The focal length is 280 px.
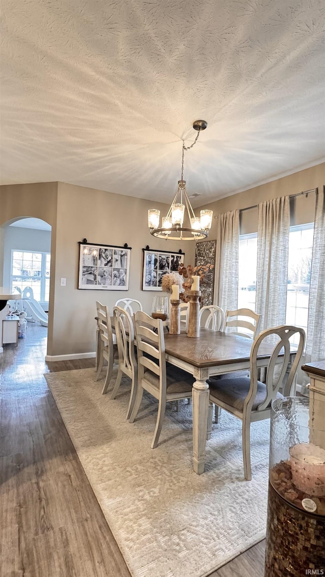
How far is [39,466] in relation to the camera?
188 cm

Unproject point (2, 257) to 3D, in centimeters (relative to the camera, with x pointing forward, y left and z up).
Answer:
(477, 274, 52)

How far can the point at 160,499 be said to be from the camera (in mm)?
1626

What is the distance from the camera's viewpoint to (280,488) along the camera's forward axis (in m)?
0.91

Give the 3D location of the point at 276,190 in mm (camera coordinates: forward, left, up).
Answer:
(3748, -1529, 1318)

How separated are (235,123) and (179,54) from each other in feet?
3.02

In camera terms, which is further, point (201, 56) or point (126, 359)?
point (126, 359)

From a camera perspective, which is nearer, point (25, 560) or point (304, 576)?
point (304, 576)

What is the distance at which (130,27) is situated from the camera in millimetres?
1564

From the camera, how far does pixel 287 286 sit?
3.55 metres

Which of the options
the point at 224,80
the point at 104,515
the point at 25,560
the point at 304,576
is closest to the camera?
the point at 304,576

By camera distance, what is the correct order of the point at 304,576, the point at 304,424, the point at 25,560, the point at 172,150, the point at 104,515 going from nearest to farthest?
the point at 304,576
the point at 304,424
the point at 25,560
the point at 104,515
the point at 172,150

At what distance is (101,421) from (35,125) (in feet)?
9.09

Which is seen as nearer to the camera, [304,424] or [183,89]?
[304,424]

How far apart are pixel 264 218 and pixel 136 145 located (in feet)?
6.42

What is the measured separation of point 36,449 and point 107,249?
10.3 feet

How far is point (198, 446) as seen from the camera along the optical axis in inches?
71.9

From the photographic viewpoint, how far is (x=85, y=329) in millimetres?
4484

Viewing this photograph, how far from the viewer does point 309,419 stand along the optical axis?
3.67 ft

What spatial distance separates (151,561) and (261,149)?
11.2 feet

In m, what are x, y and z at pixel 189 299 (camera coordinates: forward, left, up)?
(2.59, -0.25, -0.11)

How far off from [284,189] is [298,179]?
0.22 metres

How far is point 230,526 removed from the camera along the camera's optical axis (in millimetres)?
1454
